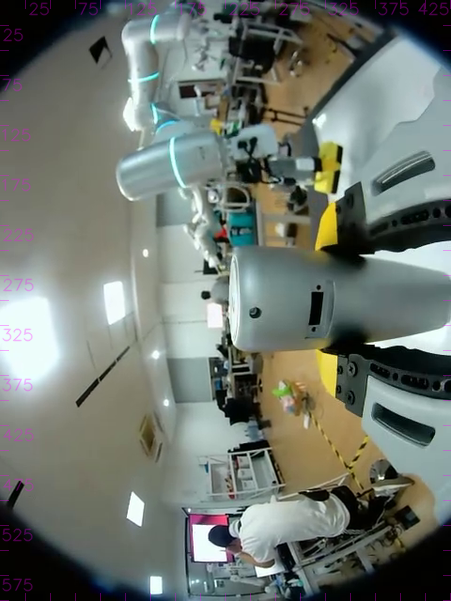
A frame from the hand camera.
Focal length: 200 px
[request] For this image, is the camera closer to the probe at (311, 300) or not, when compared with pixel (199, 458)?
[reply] Yes.
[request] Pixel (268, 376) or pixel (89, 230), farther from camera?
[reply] Pixel (268, 376).
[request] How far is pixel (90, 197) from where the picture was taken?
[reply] About 1.89 m.
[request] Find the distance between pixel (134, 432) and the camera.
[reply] About 2.54 m.
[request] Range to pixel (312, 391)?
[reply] About 2.01 m.
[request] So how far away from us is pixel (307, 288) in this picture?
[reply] About 0.07 m.
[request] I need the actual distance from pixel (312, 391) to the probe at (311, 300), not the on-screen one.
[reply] About 2.41 m.
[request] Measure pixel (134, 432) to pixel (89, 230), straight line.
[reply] About 3.27 m.
